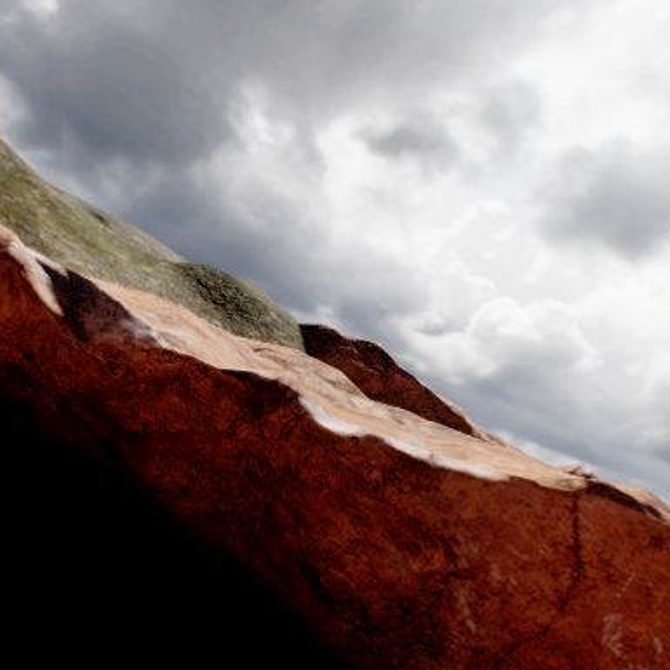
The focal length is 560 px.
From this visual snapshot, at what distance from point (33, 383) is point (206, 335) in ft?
21.3

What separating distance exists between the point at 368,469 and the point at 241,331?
42.6 m

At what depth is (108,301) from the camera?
707 inches

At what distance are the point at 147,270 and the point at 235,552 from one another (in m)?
43.2

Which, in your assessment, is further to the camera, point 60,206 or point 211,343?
point 60,206

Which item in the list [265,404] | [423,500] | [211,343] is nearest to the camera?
[423,500]

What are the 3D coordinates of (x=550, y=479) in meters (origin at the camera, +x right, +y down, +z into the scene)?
(5.56, 3.88, 15.30)

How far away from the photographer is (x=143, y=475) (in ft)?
57.6

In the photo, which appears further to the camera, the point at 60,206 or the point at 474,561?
the point at 60,206

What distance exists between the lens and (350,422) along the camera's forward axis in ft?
54.7

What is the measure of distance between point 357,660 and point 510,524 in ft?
20.7

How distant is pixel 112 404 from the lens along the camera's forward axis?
16.9 m

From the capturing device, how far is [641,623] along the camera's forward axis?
15.1 m

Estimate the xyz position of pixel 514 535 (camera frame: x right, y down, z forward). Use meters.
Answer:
(4.39, 5.08, 14.34)

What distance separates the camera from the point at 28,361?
1785 centimetres

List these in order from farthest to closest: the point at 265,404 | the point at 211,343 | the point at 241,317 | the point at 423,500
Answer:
the point at 241,317, the point at 211,343, the point at 265,404, the point at 423,500

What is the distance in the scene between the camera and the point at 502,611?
47.6 feet

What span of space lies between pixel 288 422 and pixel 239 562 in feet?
18.5

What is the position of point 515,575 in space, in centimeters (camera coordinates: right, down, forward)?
(449, 614, 1442)

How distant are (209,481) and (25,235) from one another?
107 ft

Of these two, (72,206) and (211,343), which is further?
(72,206)

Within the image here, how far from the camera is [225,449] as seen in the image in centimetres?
1643

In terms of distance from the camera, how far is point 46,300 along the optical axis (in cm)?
1725
